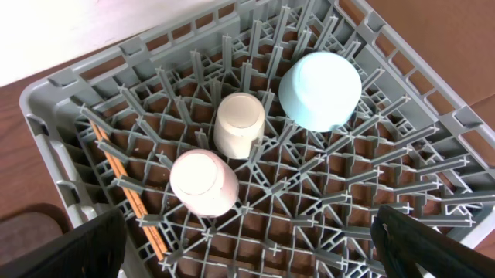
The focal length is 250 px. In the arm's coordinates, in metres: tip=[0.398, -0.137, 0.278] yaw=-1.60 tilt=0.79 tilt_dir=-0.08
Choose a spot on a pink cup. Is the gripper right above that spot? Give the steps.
Pink cup: pixel (203, 178)
Where the gripper would land: (235, 232)
Offset right in the image ≈ -0.034 m
Offset up in the image ≈ 0.050 m
Image right, in the arm's axes = (cos(yaw), sin(yaw)) = (cos(-1.60), sin(-1.60)) = (-0.029, -1.000)
Image up, in the arm's axes = (-sin(yaw), cos(yaw)) = (1.000, -0.029)
Move = offset right · image right + offset up · image up = -0.034 · (-0.029, -1.000) + 0.050 · (1.000, -0.029) = (0.051, 0.033) m
Goal = tip + move = (0.398, -0.137) + (0.051, 0.033) = (0.449, -0.104) m
Distance to move = √(0.051² + 0.033²) = 0.061 m
Lined up (within 0.02 m)? 0.061 ≥ 0.02, so no
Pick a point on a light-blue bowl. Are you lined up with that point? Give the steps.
Light-blue bowl: pixel (320, 83)
Where the gripper would land: (235, 232)
Offset right in the image ≈ 0.109 m
Offset up in the image ≈ 0.188 m
Image right, in the arm's axes = (cos(yaw), sin(yaw)) = (cos(-1.60), sin(-1.60)) = (-0.029, -1.000)
Image up, in the arm's axes = (-sin(yaw), cos(yaw)) = (1.000, -0.029)
Move = offset right · image right + offset up · image up = 0.109 · (-0.029, -1.000) + 0.188 · (1.000, -0.029) = (0.185, -0.114) m
Goal = tip + move = (0.398, -0.137) + (0.185, -0.114) = (0.583, -0.251) m
Distance to move = √(0.185² + (-0.114)²) = 0.217 m
Lined up (within 0.02 m)? 0.217 ≥ 0.02, so no
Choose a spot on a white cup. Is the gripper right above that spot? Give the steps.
White cup: pixel (240, 123)
Where the gripper would land: (235, 232)
Offset right in the image ≈ 0.001 m
Offset up in the image ≈ 0.121 m
Image right, in the arm's axes = (cos(yaw), sin(yaw)) = (cos(-1.60), sin(-1.60)) = (-0.029, -1.000)
Image up, in the arm's axes = (-sin(yaw), cos(yaw)) = (1.000, -0.029)
Move = offset right · image right + offset up · image up = 0.001 · (-0.029, -1.000) + 0.121 · (1.000, -0.029) = (0.121, -0.005) m
Goal = tip + move = (0.398, -0.137) + (0.121, -0.005) = (0.519, -0.142) m
Distance to move = √(0.121² + (-0.005)²) = 0.121 m
Lined up (within 0.02 m)? 0.121 ≥ 0.02, so no
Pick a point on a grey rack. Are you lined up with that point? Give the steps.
Grey rack: pixel (397, 159)
Where the gripper would land: (235, 232)
Offset right in the image ≈ 0.252 m
Offset up in the image ≈ 0.109 m
Image right, in the arm's axes = (cos(yaw), sin(yaw)) = (cos(-1.60), sin(-1.60)) = (-0.029, -1.000)
Image up, in the arm's axes = (-sin(yaw), cos(yaw)) = (1.000, -0.029)
Move = offset right · image right + offset up · image up = 0.252 · (-0.029, -1.000) + 0.109 · (1.000, -0.029) = (0.102, -0.255) m
Goal = tip + move = (0.398, -0.137) + (0.102, -0.255) = (0.500, -0.392) m
Distance to move = √(0.102² + (-0.255)²) = 0.275 m
Lined up (within 0.02 m)? 0.275 ≥ 0.02, so no
